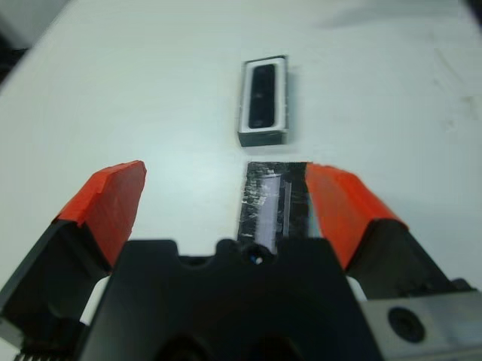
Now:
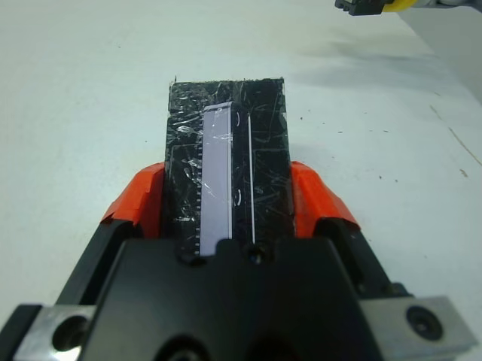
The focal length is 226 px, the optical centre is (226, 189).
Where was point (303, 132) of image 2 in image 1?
[315, 68]
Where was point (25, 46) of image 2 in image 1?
[119, 40]
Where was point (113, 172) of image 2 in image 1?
[199, 114]
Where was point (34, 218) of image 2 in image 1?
[167, 141]
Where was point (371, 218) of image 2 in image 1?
[350, 115]
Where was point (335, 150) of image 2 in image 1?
[335, 76]
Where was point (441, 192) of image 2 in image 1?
[405, 93]
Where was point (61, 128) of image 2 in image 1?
[164, 94]
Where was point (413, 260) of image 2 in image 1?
[370, 134]
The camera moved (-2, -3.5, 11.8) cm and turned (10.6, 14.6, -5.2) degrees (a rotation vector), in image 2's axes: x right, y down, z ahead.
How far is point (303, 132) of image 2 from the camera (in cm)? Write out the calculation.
Same point in image 1: (315, 68)
Lens distortion: small
With the camera's turn undone = (315, 68) rotated by (-10.6, -14.6, 5.2) degrees = (257, 128)
Disparity in x = 257 - 303 = -46 px
Pixels from centre = 257 - 226 = 31 px
Depth = (focal length * move right - pixels from centre * move ahead) / disparity = (226 * (-2) - 31 * 11.8) / (-46) = (-452 - 365.8) / (-46) = -817.8 / (-46) = 17.8 cm
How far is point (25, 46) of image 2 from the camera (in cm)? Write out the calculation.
Same point in image 1: (119, 40)
Lens distortion: too large to triangulate
Estimated depth: about 28.5 cm
